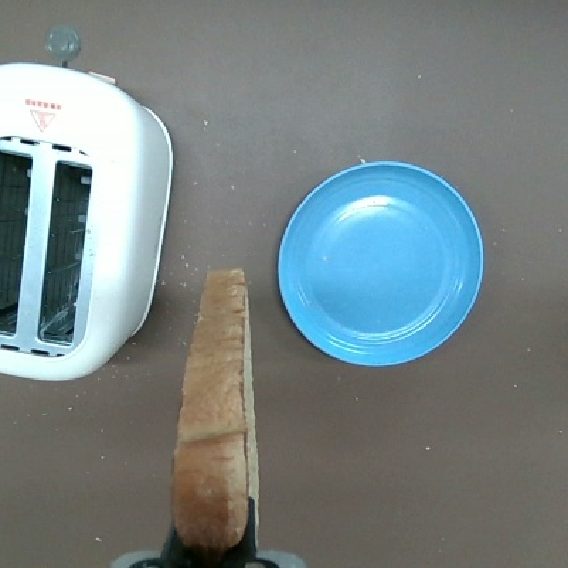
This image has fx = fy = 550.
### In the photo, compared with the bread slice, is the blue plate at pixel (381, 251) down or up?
Up.

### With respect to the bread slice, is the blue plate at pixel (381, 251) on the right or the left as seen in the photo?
Right.

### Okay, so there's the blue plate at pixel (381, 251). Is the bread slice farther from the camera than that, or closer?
Closer.

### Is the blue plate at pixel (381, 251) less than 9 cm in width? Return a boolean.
False

